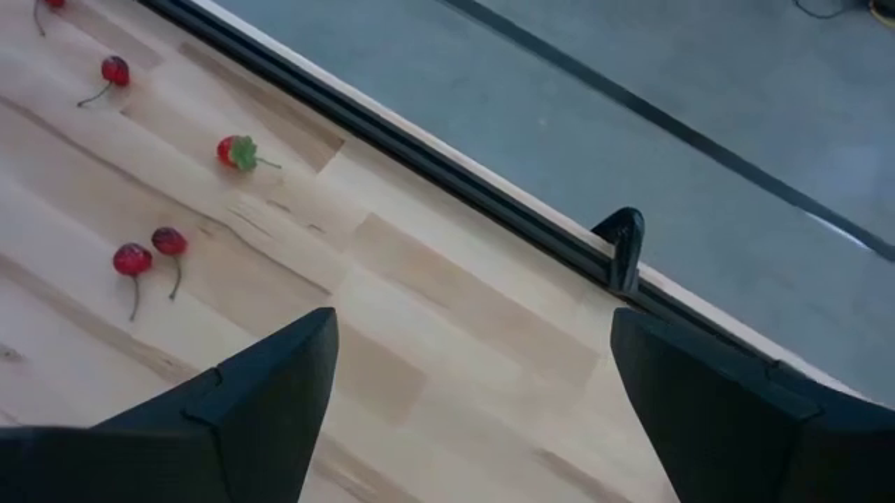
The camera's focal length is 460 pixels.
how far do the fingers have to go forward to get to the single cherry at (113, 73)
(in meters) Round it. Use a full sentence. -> The forward distance from the fingertips along the tool axis to the single cherry at (113, 73) is 0.30 meters.
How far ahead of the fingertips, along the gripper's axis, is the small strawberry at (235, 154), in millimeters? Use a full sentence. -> To be level with the small strawberry at (235, 154), the gripper must still advance 268 millimeters.
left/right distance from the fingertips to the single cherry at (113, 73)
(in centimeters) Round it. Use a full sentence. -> Measured left/right from the fingertips, the single cherry at (113, 73) sits 28 centimeters to the left.
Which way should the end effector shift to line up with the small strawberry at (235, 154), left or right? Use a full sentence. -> Horizontally, the small strawberry at (235, 154) is offset from the gripper to the left.
